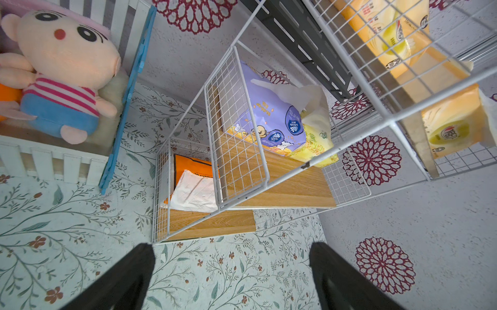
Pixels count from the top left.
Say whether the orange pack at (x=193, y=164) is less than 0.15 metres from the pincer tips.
no

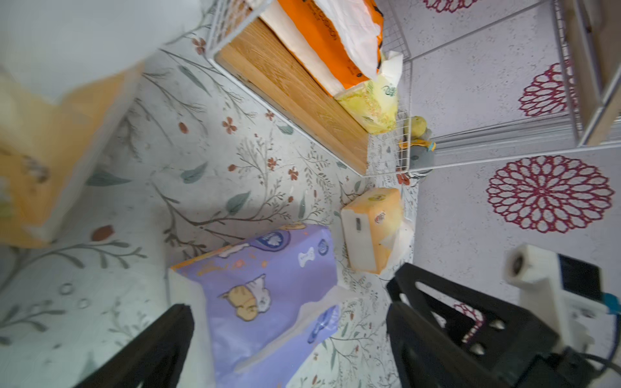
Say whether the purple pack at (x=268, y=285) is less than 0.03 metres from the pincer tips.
no

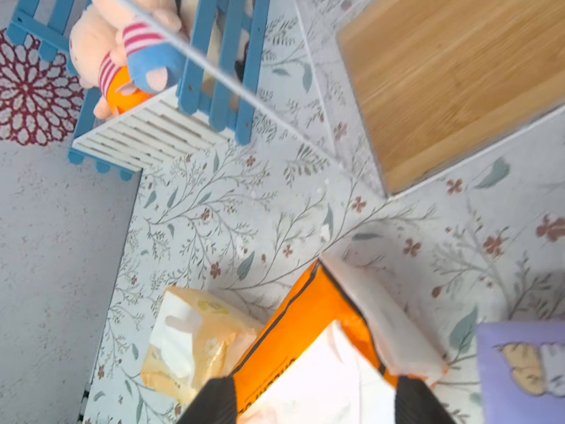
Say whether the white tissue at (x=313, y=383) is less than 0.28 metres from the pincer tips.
yes

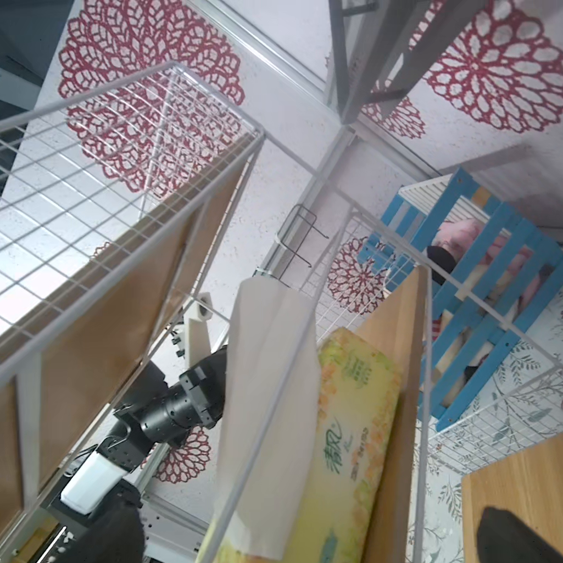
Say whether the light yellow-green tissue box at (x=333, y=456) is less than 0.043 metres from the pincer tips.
no

